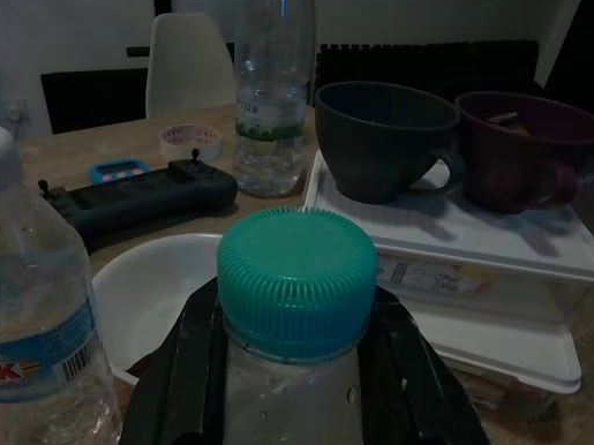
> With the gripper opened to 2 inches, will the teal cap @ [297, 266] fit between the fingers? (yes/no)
yes
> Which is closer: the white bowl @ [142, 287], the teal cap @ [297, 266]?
the teal cap
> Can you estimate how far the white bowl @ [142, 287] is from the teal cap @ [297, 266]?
302 millimeters
